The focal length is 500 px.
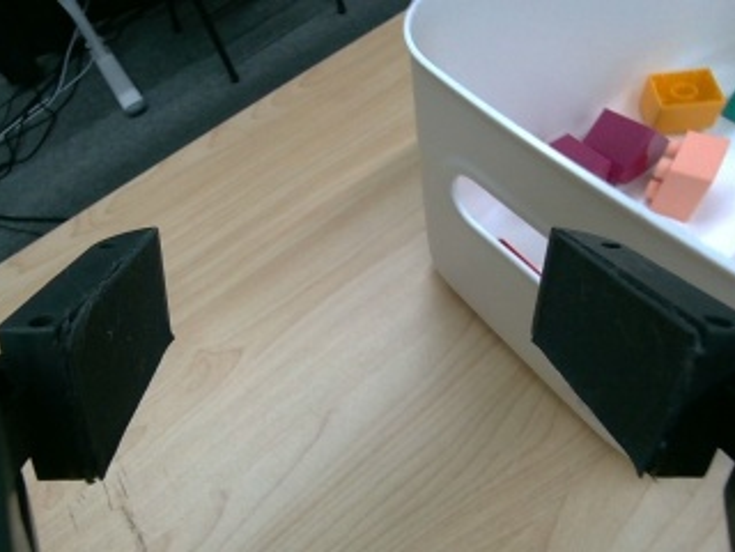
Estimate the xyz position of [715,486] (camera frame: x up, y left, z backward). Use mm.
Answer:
(-88, -144, -220)

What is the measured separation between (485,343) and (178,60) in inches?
69.00

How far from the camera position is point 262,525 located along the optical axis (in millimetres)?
230

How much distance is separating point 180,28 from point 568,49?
187.7 centimetres

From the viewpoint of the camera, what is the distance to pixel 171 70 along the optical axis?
5.388 ft

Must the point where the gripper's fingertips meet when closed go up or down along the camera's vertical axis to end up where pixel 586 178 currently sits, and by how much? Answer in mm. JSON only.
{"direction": "up", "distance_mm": 19}

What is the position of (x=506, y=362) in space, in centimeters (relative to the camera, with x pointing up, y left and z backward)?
(-4.4, -6.9, -25.9)

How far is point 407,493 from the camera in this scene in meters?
0.231

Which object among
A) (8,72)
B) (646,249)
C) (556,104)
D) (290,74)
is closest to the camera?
(646,249)

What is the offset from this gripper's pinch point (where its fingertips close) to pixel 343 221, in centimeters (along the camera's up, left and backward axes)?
(3.0, 1.1, -21.3)

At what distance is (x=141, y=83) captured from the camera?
1.625m

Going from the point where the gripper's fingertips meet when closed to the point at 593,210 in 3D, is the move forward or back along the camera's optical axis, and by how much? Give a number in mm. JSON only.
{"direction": "forward", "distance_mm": 25}

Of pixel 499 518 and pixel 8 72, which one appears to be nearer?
pixel 499 518

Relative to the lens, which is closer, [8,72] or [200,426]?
[200,426]

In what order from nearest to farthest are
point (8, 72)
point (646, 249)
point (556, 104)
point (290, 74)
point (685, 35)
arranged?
point (646, 249), point (556, 104), point (685, 35), point (290, 74), point (8, 72)

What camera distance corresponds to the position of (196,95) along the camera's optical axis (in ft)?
5.064

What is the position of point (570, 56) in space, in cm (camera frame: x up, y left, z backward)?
(11.2, -10.2, -26.3)

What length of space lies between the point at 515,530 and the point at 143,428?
0.193 meters

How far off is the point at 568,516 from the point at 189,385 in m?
0.197

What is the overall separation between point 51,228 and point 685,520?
1517 mm

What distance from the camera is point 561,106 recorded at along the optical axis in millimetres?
290

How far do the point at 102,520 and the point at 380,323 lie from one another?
0.176 meters

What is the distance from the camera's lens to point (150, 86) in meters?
1.612

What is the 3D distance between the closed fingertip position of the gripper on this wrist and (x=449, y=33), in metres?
0.132

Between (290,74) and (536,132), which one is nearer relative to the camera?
(536,132)

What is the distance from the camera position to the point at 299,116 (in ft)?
1.254

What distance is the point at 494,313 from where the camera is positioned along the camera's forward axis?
24.1 centimetres
